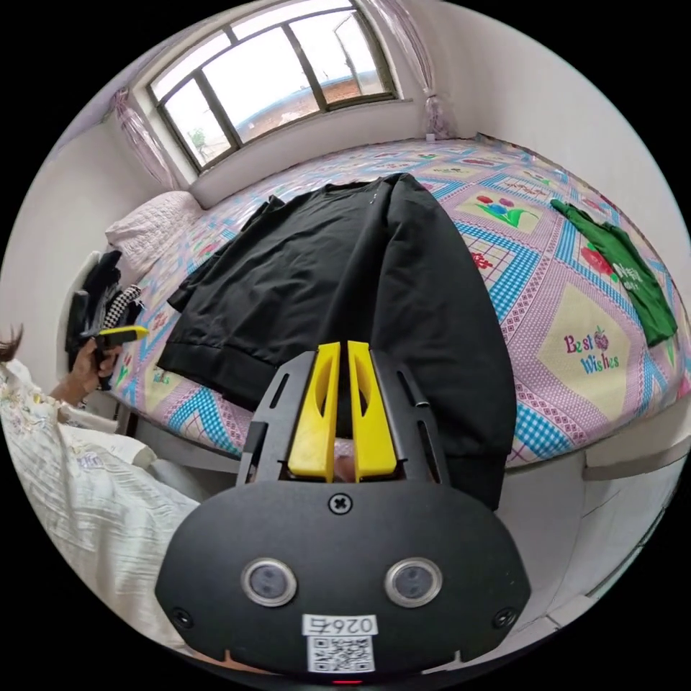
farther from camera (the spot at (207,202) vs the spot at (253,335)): The spot at (207,202).
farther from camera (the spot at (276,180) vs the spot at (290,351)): The spot at (276,180).
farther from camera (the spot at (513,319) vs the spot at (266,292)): The spot at (266,292).
